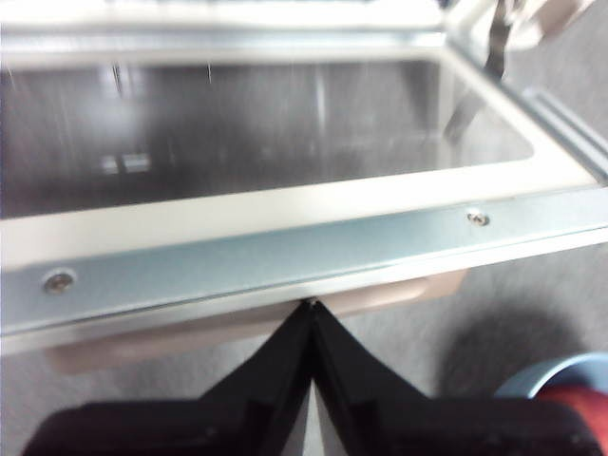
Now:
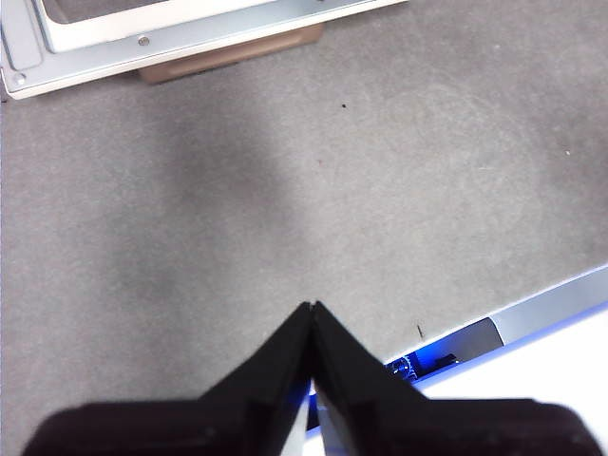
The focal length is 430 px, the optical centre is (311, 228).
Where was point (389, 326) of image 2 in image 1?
out of view
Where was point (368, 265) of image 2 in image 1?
out of view
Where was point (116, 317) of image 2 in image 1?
out of view
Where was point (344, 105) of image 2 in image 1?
hidden
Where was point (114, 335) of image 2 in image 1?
out of view
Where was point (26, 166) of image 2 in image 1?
out of view
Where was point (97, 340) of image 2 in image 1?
out of view
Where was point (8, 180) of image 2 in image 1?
out of view
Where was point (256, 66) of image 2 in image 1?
hidden
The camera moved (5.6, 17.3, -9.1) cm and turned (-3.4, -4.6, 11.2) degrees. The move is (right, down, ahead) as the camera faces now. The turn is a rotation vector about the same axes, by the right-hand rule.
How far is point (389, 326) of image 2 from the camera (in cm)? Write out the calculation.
Same point in image 1: out of view, so can't triangulate
Depth ≈ 30.1 cm
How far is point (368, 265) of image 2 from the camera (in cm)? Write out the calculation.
Same point in image 1: out of view, so can't triangulate
Depth ≈ 30.9 cm
